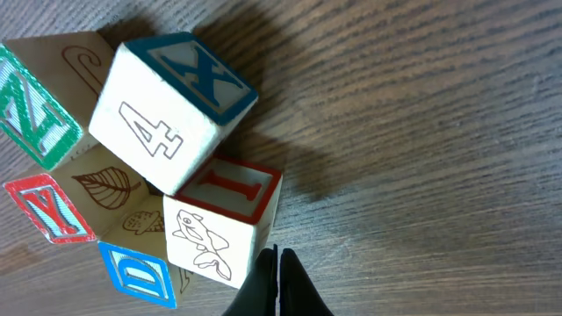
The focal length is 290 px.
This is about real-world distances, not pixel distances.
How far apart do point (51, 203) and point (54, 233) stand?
0.02 metres

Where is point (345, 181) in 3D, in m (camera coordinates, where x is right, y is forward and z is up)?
(0.023, 0.099, -0.008)

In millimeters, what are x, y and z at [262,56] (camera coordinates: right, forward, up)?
(-5, 86, 30)

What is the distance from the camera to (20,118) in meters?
0.08

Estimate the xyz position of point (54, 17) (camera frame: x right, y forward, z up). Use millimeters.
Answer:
(-79, 99, 49)

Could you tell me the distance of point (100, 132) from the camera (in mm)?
77

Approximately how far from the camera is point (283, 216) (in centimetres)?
11.4

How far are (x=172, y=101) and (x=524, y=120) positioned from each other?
0.297ft

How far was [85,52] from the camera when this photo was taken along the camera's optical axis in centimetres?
8.9

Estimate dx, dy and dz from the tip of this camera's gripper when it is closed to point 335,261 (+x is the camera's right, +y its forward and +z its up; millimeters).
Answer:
(24, 23, -8)

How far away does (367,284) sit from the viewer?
11.9 cm

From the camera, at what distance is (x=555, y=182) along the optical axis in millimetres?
80

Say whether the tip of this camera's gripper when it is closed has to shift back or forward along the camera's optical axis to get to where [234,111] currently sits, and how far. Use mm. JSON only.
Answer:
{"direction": "back", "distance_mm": 20}

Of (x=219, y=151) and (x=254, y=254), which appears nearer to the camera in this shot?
(x=254, y=254)

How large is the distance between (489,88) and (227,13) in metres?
0.07

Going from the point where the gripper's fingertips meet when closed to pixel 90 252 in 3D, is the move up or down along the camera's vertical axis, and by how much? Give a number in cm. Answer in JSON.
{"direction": "down", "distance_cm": 2.2}

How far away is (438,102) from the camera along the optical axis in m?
0.08

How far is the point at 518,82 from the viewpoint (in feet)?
0.23

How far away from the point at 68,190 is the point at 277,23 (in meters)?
0.09

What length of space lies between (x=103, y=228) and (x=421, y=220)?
0.12 meters

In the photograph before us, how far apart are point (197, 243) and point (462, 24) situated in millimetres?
94

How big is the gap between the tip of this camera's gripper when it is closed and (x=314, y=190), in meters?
0.03

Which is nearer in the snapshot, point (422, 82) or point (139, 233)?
point (422, 82)

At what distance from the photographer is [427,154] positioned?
8.6cm
